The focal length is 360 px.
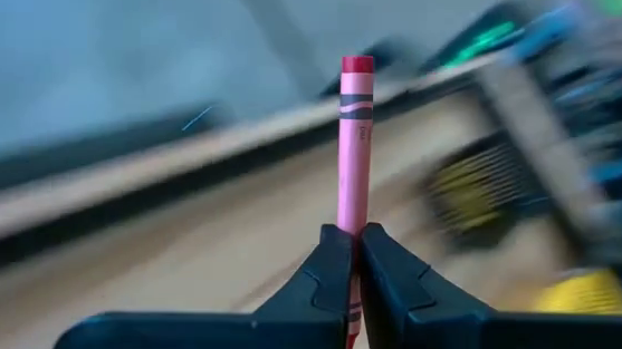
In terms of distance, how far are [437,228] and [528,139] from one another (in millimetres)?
300

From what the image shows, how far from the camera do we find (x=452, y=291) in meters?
0.064

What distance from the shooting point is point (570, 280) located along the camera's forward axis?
43.8cm

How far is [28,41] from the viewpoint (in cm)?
102.3

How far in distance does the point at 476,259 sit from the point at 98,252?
38.2 centimetres

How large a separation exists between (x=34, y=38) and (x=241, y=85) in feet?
1.967

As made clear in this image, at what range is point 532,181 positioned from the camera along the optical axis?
450mm

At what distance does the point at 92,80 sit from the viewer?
1.058 meters

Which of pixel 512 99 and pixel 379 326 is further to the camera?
pixel 512 99

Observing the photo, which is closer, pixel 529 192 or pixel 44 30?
pixel 529 192

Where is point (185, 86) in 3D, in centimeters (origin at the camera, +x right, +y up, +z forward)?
(-40.8, 28.8, 119.5)

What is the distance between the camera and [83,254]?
0.242 metres

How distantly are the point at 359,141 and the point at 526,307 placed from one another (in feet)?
1.477

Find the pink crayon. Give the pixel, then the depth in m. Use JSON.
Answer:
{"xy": [352, 144], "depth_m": 0.095}

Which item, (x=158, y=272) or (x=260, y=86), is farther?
(x=260, y=86)

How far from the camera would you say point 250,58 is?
1373 millimetres

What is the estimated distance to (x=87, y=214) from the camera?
9.59 inches

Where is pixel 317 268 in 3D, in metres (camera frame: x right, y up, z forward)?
(0.001, -0.019, 0.075)
